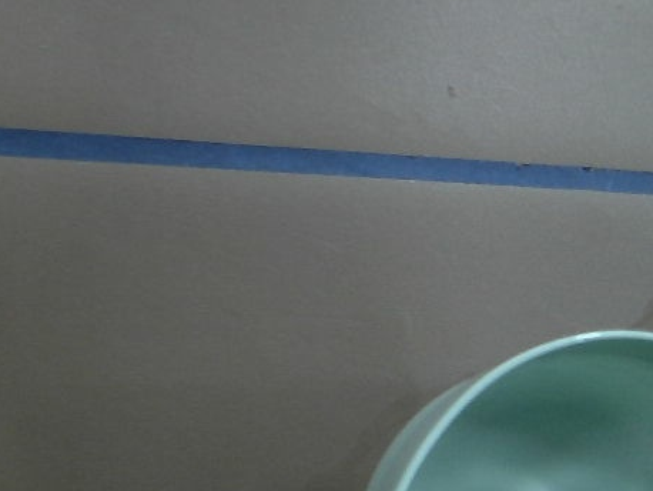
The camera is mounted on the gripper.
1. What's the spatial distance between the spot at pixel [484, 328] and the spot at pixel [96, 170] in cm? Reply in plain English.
Around 15.4 centimetres, point to point.
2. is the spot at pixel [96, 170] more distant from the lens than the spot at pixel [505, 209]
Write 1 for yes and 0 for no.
0
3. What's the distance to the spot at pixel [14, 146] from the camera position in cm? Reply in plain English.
22.3 centimetres, roughly.
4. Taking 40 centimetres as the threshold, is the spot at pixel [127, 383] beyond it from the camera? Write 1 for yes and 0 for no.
0
